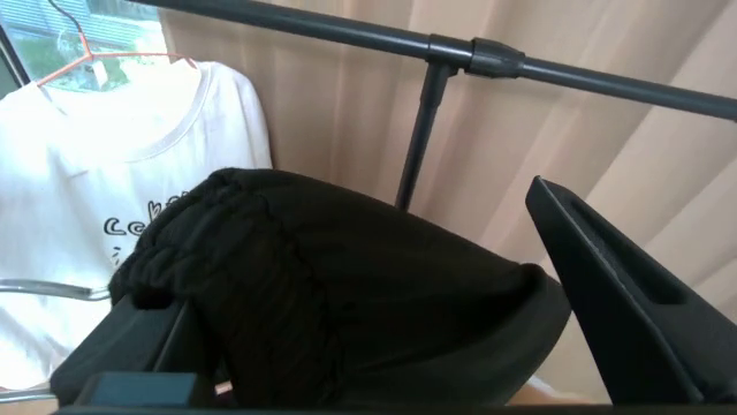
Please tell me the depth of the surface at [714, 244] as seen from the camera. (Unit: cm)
73.1 centimeters

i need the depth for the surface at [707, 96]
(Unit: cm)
35.6 centimeters

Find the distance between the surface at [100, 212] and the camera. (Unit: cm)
51.6 centimeters

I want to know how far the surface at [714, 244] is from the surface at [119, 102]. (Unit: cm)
106.3 centimeters

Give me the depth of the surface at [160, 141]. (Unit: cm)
52.7 centimeters

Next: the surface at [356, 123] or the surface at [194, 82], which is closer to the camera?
The surface at [194, 82]

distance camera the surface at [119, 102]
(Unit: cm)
46.2 centimeters

